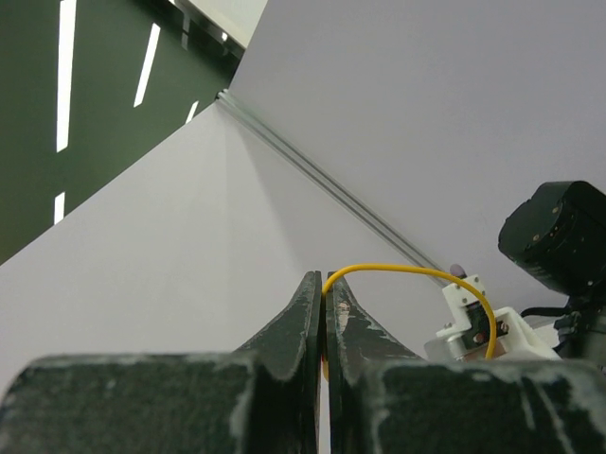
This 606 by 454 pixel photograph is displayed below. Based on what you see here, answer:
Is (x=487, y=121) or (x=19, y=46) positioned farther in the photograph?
(x=19, y=46)

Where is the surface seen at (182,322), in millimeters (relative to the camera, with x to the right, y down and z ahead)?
(-208, 165, 722)

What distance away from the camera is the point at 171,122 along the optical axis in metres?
4.44

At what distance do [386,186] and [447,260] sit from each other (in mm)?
255

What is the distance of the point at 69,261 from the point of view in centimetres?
69.2

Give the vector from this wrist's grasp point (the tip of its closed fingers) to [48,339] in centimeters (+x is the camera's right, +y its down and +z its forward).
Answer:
(-38.4, 14.7, 47.7)

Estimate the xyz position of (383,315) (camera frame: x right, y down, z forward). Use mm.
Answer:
(188, 205, 935)

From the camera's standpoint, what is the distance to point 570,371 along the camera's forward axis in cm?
3.1

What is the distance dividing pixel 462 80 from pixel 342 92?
0.825ft

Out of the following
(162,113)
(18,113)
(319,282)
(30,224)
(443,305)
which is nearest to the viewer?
(319,282)

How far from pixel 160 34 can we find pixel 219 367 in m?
4.08

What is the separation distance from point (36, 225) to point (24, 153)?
31.83 inches

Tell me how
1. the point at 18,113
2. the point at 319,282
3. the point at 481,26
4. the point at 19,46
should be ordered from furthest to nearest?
1. the point at 18,113
2. the point at 19,46
3. the point at 481,26
4. the point at 319,282

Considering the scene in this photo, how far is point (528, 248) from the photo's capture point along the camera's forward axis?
0.26m

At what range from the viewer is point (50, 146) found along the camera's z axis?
10.716ft

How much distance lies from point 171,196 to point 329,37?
1.464 feet

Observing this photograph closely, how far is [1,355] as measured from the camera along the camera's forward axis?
0.59 metres

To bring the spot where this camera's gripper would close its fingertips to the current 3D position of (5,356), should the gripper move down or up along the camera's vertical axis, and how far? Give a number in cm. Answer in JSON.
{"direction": "down", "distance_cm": 16.2}

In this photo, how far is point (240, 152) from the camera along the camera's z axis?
3.214 feet

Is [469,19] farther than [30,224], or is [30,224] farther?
[30,224]

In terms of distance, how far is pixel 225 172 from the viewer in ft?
3.05

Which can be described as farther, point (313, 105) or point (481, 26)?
point (313, 105)

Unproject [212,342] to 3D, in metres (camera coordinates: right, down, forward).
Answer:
(-0.157, 0.204, 0.728)

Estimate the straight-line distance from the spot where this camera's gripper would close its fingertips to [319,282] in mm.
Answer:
17

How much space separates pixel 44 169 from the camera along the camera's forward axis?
335.4 cm

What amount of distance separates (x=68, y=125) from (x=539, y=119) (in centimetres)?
345.5

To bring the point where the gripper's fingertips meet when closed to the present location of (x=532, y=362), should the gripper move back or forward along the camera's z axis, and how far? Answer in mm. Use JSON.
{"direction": "back", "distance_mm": 117}
